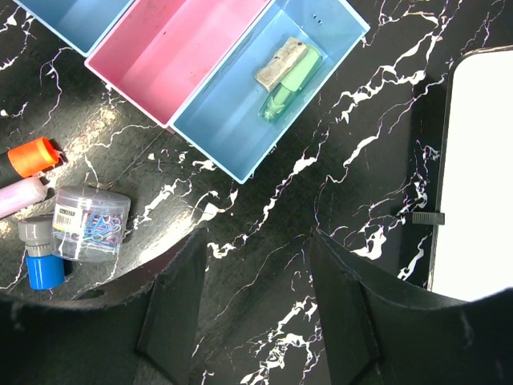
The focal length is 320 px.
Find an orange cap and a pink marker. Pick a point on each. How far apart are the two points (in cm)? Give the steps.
Orange cap: pixel (36, 156), depth ≈ 27.9 cm
Pink marker: pixel (26, 192), depth ≈ 28.4 cm
Difference in the image plane ≈ 3.5 cm
Depth difference = 28.4 - 27.9 = 0.5 cm
Straight-line distance = sqrt(difference in the image plane^2 + depth difference^2) = sqrt(3.5^2 + 0.5^2) = 3.5 cm
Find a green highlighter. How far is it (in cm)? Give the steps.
Location: (300, 75)
Opposite edges: (265, 119), (318, 50)
Size in the image = sqrt((318 - 265)^2 + (119 - 50)^2) = 87 px
True size ≈ 8.3 cm
Distance = focal length * true size / size in the image = 320 * 8.3 / 87 = 30.5 cm
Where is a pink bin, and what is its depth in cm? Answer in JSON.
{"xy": [164, 47], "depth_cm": 29.8}
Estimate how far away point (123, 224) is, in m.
0.279
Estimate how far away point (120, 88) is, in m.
0.296
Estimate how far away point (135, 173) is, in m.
0.310
